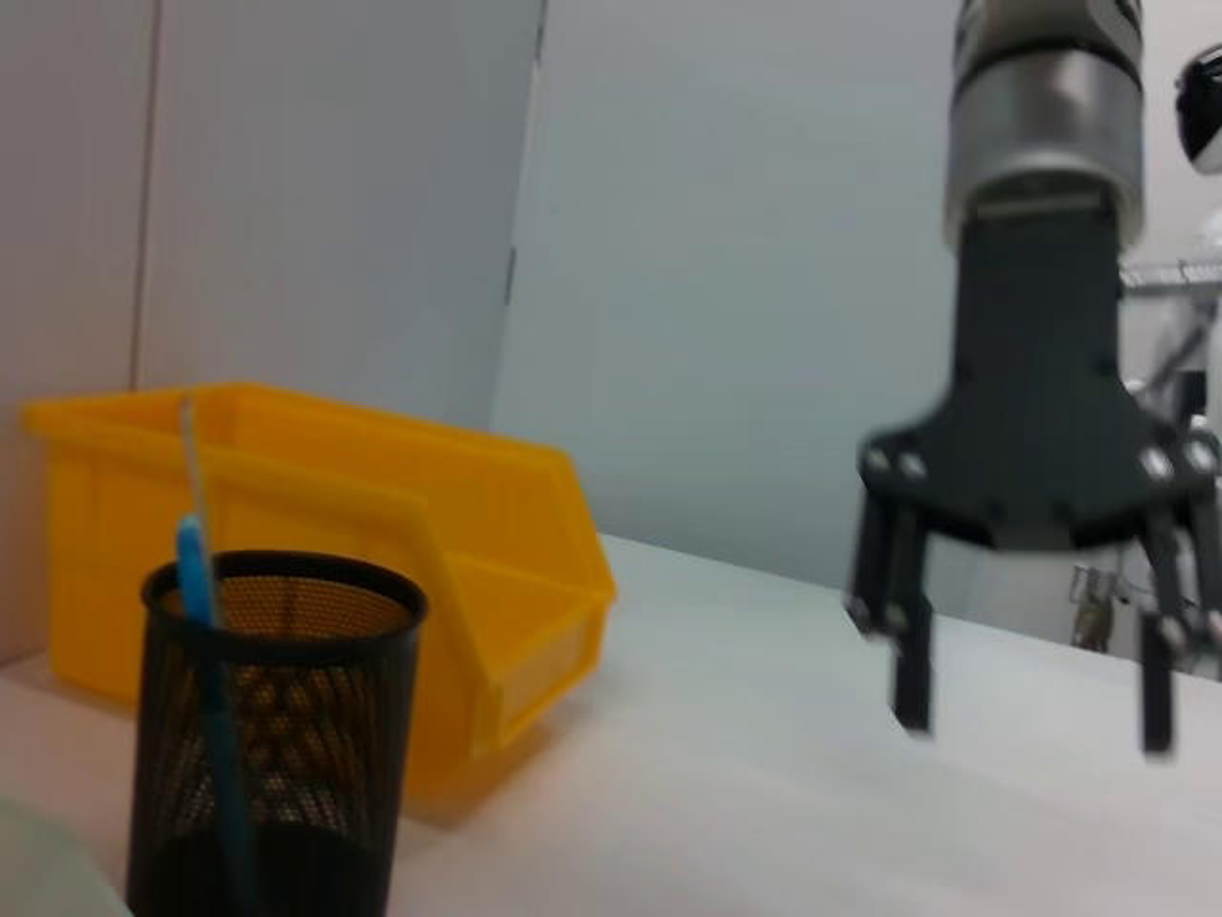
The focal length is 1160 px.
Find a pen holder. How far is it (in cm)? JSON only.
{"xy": [312, 658], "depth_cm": 31.3}
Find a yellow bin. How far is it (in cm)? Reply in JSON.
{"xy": [478, 514], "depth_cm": 54.8}
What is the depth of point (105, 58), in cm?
49.4
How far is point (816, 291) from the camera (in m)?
0.878
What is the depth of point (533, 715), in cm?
46.7
